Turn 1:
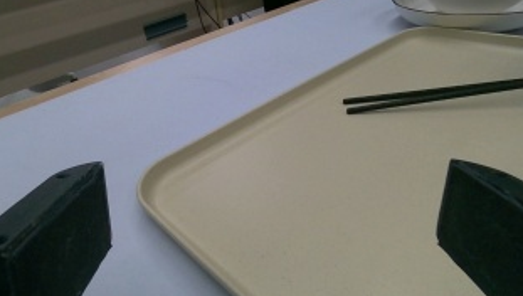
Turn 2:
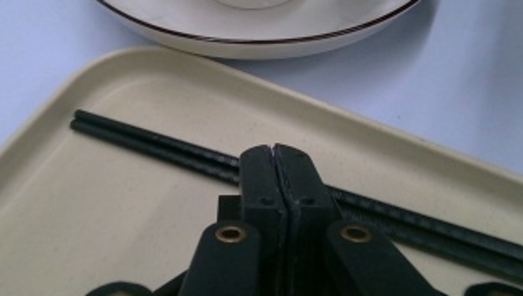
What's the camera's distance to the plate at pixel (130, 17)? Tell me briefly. About 131 millimeters from the camera.
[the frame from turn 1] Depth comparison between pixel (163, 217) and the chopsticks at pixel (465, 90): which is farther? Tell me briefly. The chopsticks at pixel (465, 90), I'd say.
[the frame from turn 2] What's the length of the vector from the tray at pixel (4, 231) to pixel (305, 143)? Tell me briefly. About 110 millimeters, straight-line.
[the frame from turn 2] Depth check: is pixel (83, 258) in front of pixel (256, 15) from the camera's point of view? yes
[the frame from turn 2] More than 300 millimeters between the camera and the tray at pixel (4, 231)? no
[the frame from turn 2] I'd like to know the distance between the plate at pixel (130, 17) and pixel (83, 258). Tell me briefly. roughly 86 millimeters
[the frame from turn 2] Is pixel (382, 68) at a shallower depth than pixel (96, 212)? no
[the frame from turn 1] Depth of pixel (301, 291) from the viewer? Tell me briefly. 168 millimeters from the camera.
